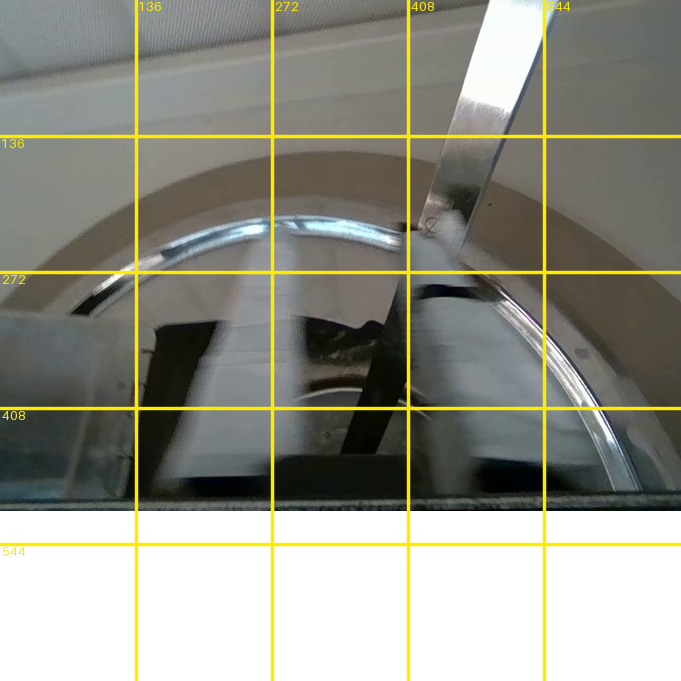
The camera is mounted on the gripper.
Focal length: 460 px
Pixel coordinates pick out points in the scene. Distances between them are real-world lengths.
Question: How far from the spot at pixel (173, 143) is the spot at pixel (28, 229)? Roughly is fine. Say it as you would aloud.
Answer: eight centimetres

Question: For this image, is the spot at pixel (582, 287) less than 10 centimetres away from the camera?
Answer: no

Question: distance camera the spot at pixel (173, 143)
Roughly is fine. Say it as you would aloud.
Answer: twenty-three centimetres

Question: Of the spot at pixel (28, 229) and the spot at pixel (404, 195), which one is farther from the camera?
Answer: the spot at pixel (28, 229)

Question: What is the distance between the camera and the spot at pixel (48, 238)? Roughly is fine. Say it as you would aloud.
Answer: twenty-one centimetres

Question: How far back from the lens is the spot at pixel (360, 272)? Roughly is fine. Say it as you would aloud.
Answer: eighteen centimetres

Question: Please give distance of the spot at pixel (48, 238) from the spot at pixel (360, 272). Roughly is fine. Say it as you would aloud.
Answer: fifteen centimetres

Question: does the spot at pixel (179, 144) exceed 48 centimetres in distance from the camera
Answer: no

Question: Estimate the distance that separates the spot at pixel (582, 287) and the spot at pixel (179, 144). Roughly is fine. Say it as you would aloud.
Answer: nineteen centimetres

